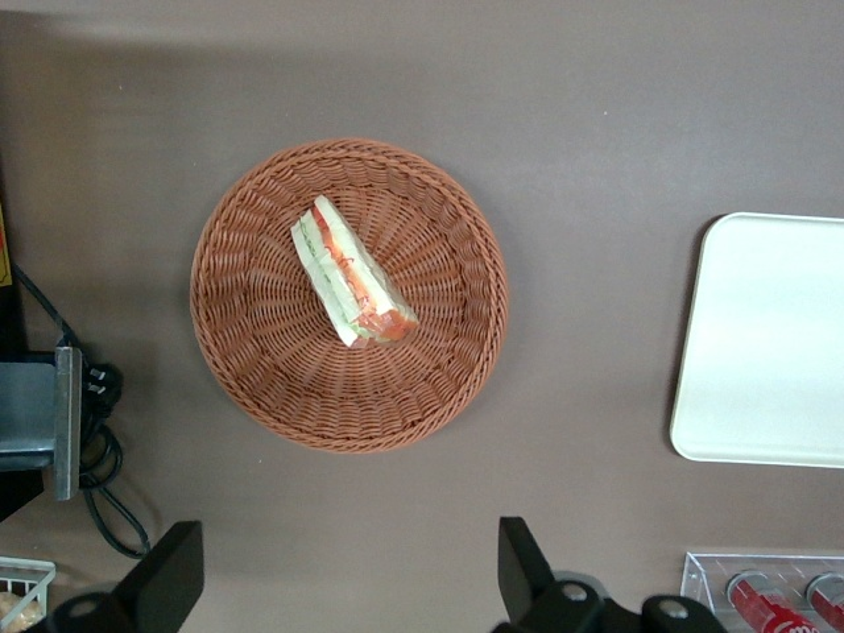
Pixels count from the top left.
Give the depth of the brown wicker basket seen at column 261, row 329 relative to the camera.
51.8 centimetres
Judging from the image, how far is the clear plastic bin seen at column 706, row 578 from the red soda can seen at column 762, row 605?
5.6 centimetres
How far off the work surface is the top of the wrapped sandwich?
13.3 centimetres
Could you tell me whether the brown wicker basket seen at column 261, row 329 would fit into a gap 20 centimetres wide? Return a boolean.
false
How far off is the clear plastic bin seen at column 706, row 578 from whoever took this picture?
59.1 centimetres
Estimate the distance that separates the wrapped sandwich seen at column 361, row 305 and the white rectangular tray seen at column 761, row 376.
43.7 centimetres
